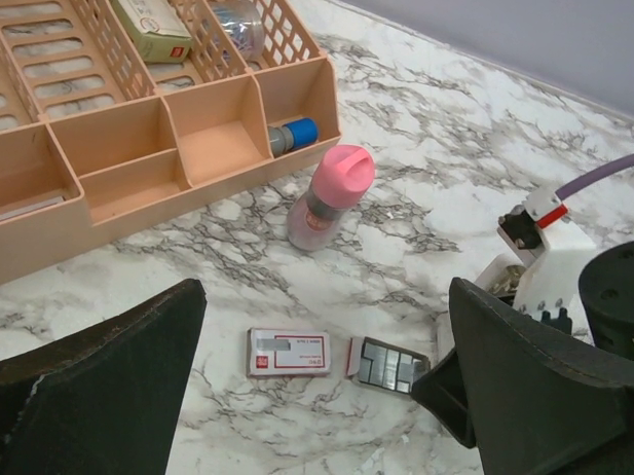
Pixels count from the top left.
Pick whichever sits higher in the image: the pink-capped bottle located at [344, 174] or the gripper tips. The pink-capped bottle located at [344, 174]
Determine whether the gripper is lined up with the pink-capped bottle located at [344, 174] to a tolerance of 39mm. No
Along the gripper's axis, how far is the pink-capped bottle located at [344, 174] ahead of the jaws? 158mm
